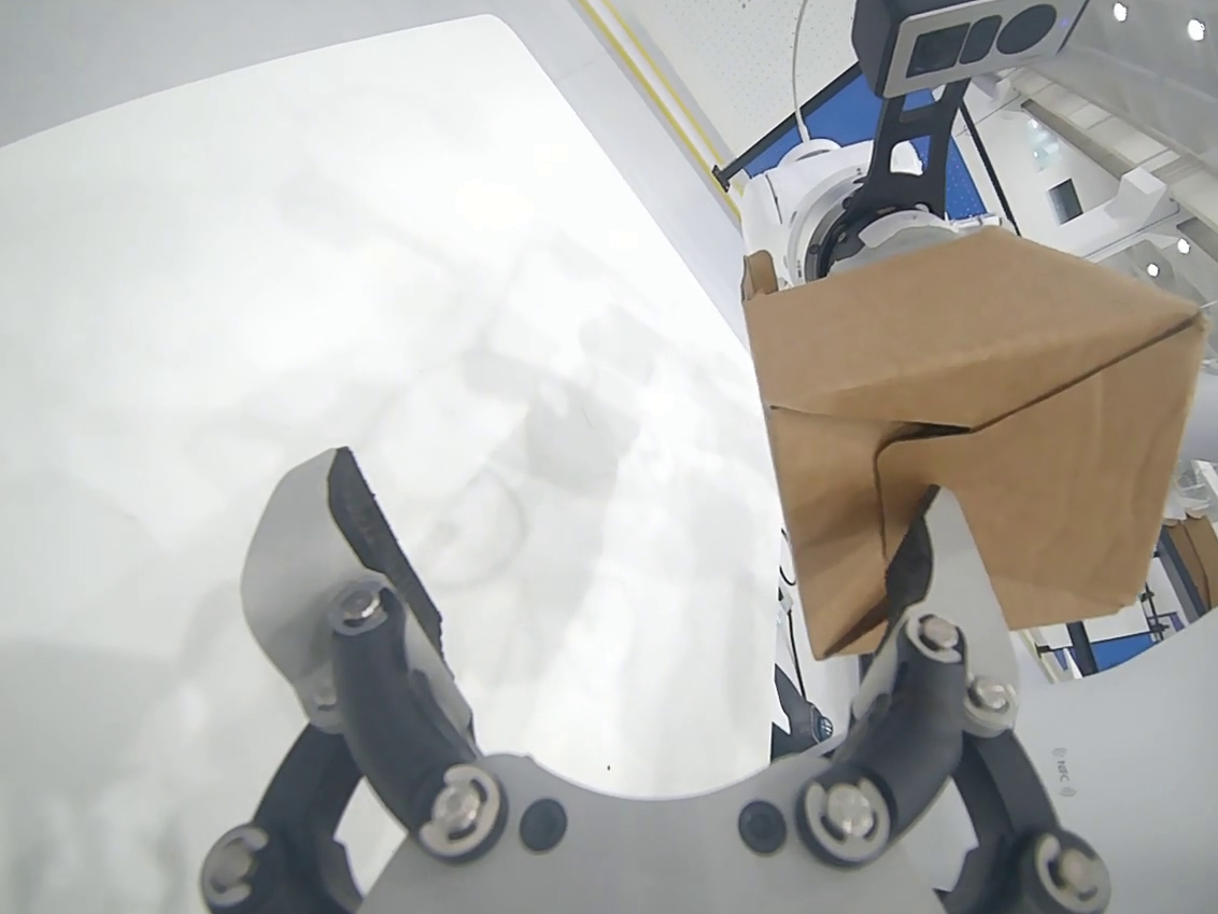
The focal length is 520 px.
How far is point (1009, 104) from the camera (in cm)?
497.2
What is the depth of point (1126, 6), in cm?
391.8
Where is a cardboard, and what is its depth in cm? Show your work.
Pixel: (1002, 369)
Endpoints: (774, 458), (1191, 395)
Apparent size = sqrt((1191 - 774)**2 + (458 - 395)**2) = 422 px
Actual size ~ 8.2 cm
Depth = focal length * actual size / apparent size = 520 * 8.2 / 422 = 10.1 cm
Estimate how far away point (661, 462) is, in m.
0.465
